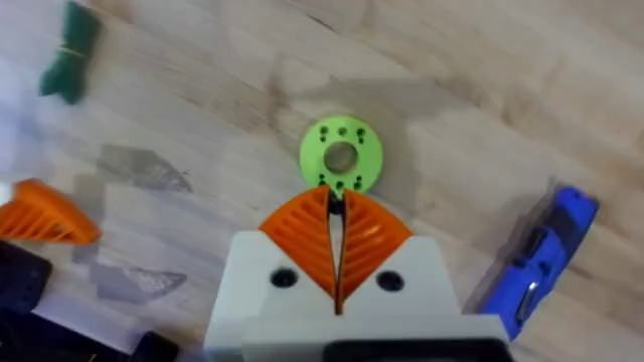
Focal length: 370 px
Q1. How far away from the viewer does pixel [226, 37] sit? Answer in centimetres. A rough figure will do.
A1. Close to 37 cm.

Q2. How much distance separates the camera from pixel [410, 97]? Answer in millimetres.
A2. Its depth is about 389 mm.

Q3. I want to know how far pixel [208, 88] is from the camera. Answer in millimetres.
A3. About 381 mm.

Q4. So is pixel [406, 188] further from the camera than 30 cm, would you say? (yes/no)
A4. yes

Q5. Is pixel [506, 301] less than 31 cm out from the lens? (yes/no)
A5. no

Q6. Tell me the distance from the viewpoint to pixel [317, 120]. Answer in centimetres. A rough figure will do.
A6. It's roughly 39 cm from the lens.

